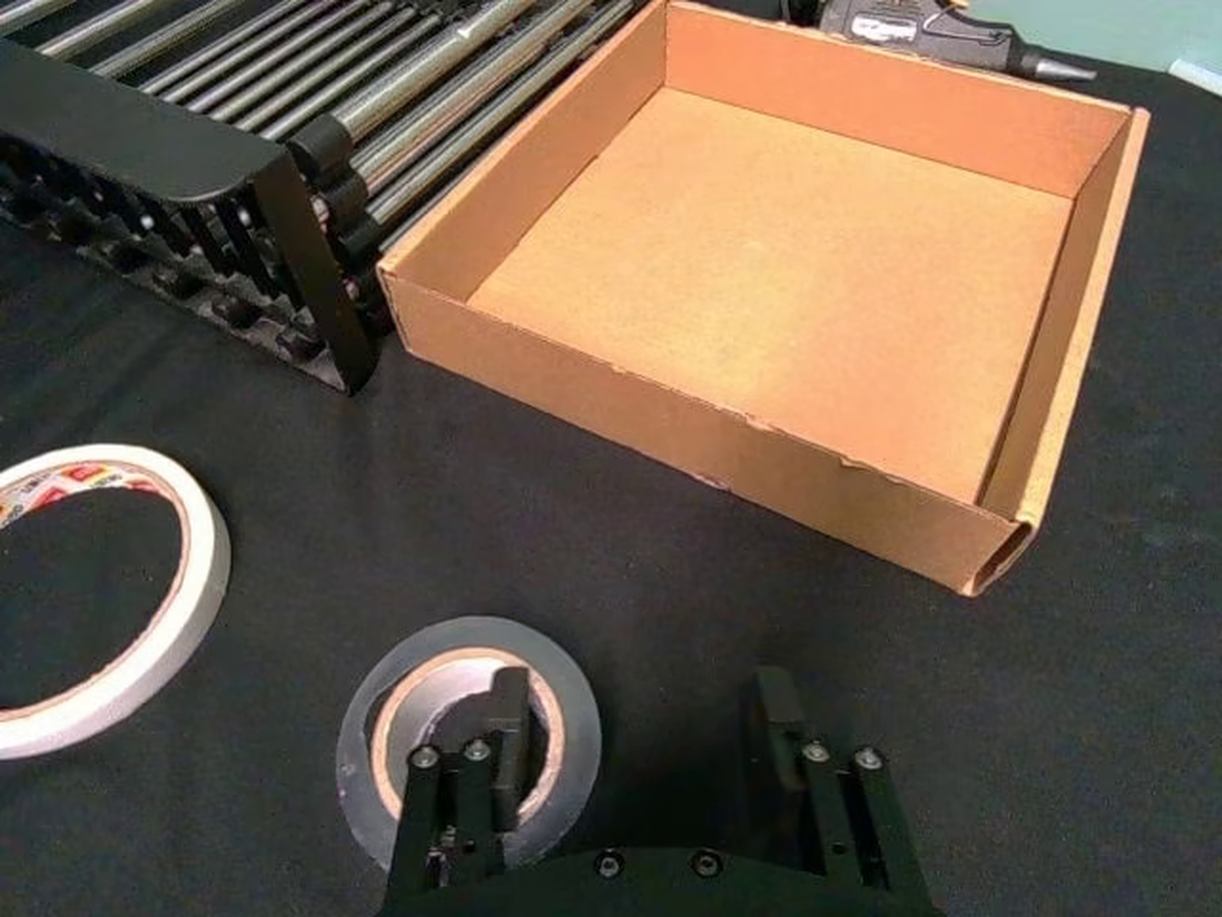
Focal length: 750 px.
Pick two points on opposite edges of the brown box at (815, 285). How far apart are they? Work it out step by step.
Physical size ≈ 20.0 cm
Endpoints: (458, 187), (1083, 360)
Size in pixels = √((1083 − 458)² + (360 − 187)²) = 649 px
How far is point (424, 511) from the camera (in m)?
0.229
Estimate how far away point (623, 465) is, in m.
0.236
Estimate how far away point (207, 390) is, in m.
0.260
